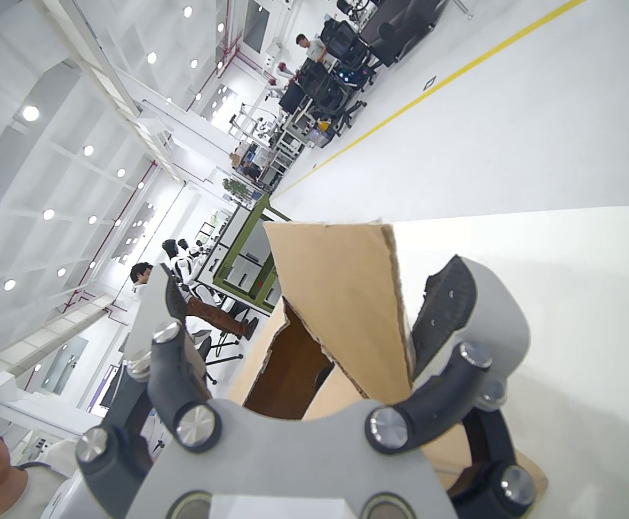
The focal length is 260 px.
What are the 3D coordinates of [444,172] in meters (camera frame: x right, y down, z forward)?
(0.740, -0.501, 1.471)

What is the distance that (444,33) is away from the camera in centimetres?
247.8

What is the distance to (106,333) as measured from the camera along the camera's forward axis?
18.871ft

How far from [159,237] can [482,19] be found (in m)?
6.997

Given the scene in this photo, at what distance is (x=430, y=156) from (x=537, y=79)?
64.7 cm

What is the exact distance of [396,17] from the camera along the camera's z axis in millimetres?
2882

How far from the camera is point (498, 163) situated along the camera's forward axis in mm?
1163

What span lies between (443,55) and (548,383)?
3004mm

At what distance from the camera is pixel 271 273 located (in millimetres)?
1763

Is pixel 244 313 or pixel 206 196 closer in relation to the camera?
pixel 244 313

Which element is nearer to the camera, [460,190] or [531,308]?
[531,308]

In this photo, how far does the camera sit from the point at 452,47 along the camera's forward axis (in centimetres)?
218.6

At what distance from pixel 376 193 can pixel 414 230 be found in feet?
5.777

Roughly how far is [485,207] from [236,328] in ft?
8.800

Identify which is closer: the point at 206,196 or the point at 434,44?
the point at 434,44

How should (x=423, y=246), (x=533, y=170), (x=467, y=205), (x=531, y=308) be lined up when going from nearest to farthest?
(x=531, y=308), (x=423, y=246), (x=533, y=170), (x=467, y=205)

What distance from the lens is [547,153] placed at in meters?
0.961

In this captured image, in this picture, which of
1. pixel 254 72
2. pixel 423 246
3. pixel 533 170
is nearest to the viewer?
pixel 423 246

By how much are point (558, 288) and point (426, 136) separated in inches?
76.74

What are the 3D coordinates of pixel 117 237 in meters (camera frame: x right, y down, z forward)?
(-4.957, -0.550, 6.010)

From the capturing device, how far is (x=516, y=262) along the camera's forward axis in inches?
11.11

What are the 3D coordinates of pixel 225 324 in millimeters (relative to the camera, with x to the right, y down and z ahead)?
(-1042, 744, 2891)

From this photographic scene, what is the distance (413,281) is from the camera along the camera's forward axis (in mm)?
409
